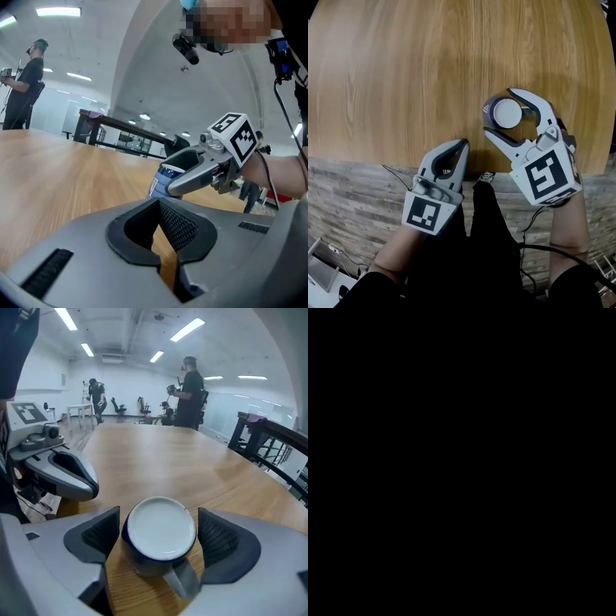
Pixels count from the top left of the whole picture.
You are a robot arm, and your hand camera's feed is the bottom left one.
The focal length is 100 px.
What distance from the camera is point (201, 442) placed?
606 millimetres

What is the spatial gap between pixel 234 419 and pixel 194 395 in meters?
4.63

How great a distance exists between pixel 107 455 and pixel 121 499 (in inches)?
7.59

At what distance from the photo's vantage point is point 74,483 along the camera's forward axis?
0.334ft

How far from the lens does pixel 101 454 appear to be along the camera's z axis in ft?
1.09

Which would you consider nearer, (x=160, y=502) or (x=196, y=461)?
(x=160, y=502)

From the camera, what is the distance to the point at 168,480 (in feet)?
0.87

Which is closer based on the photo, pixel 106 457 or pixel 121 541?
pixel 121 541

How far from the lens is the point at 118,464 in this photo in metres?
0.30

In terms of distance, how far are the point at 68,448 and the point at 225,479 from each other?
1.379 feet

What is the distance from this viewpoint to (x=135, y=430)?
628 mm

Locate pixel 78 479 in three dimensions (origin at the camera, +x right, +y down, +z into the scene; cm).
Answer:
(-9.4, 2.2, 11.0)

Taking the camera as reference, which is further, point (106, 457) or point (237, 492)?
point (106, 457)

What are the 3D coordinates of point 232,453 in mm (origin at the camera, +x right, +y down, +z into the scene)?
(479, -50, 530)

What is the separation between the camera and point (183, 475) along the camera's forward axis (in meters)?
0.29

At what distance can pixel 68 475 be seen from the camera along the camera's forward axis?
0.10 metres

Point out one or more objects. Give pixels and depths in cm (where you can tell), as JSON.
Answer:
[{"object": "black railing", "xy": [306, 448]}, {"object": "person", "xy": [191, 389], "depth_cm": 103.1}, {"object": "cup", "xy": [160, 533], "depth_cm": 6.1}]

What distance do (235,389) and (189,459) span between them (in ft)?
19.64
